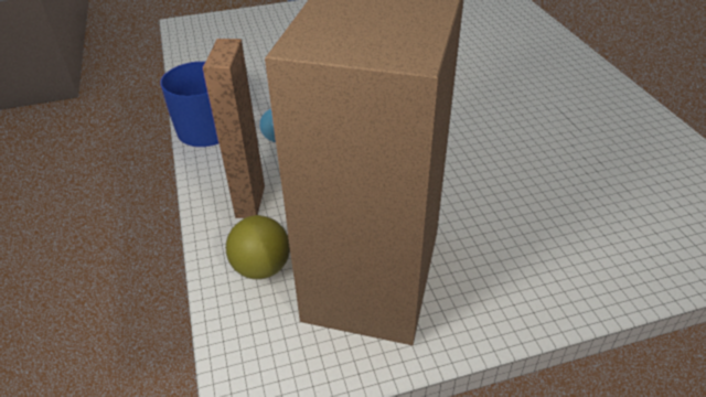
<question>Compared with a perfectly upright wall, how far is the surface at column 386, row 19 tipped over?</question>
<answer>approximately 90°</answer>
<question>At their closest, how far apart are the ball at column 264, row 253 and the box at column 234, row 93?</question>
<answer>approximately 3.8cm</answer>
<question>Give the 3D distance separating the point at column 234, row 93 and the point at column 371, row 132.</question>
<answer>approximately 18.9cm</answer>
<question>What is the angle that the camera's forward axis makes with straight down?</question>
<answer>approximately 48°</answer>
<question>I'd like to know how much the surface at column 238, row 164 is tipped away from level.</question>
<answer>approximately 90°</answer>
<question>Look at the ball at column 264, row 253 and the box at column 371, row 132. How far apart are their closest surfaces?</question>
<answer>approximately 2.5cm</answer>
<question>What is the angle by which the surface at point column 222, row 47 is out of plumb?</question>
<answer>approximately 90°</answer>
